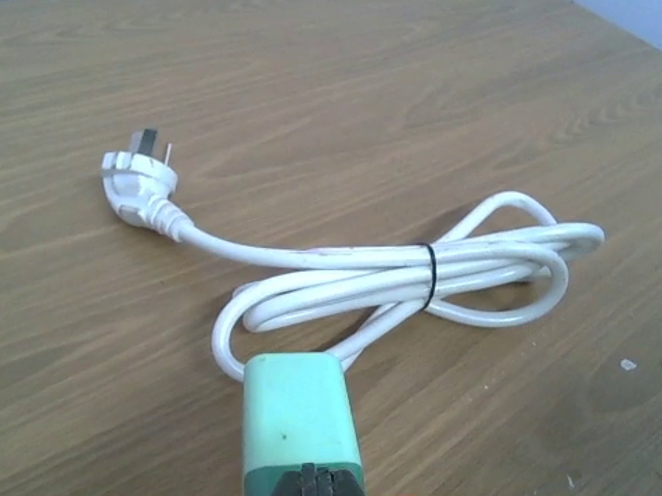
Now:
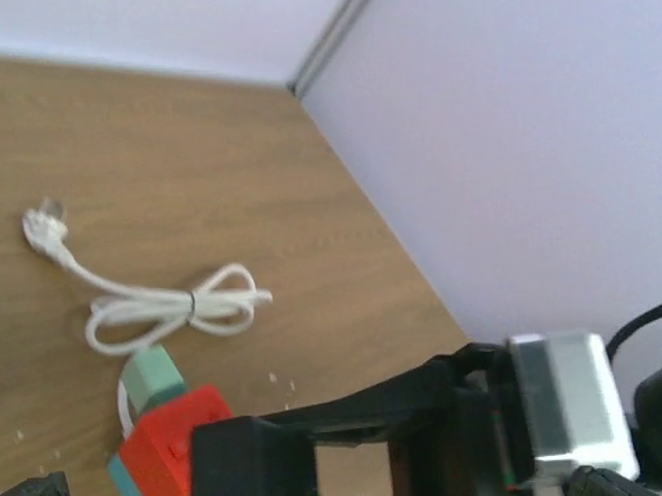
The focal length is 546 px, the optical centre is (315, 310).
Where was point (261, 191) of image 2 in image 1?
[477, 66]
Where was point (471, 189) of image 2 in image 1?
out of view
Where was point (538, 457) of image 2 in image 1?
moved
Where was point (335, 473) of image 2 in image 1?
out of view
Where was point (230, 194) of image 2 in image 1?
[432, 80]
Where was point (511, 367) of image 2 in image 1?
moved
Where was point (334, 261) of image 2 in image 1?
[639, 137]
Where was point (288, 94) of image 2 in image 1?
out of view
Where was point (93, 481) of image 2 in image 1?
out of view
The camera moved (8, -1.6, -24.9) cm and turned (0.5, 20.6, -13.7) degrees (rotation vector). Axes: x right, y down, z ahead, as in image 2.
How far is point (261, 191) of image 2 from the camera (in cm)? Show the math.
Same point in image 1: (477, 66)
Lens distortion: small
With the camera's turn undone = (477, 66) rotated by (-0.5, -20.6, 13.7) degrees = (327, 105)
Shift in y = 105 - 191 = -86 px
Pixels from centre = 105 - 310 = -205 px
Depth = (focal length * move down - pixels from centre * move ahead) / shift = (546 * (-1.6) - (-205) * (-24.9)) / (-86) = (-873.6 - 5104.5) / (-86) = -5978.1 / (-86) = 69.5 cm
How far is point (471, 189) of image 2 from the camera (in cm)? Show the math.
Same point in image 1: out of view, so can't triangulate
Estimated depth: about 77.2 cm
